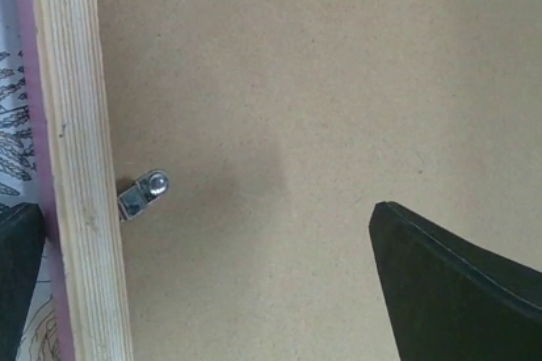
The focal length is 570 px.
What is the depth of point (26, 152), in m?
0.150
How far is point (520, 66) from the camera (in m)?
0.236
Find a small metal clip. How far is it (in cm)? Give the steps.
Pixel: (147, 189)
Edges: (120, 212), (165, 175)
Span in pixels = sqrt((165 - 120)**2 + (212 - 175)**2) = 58 px
True span ~ 1.7 cm
Distance = focal length * true span / span in pixels = 570 * 1.7 / 58 = 16.7 cm
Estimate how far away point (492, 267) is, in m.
0.096
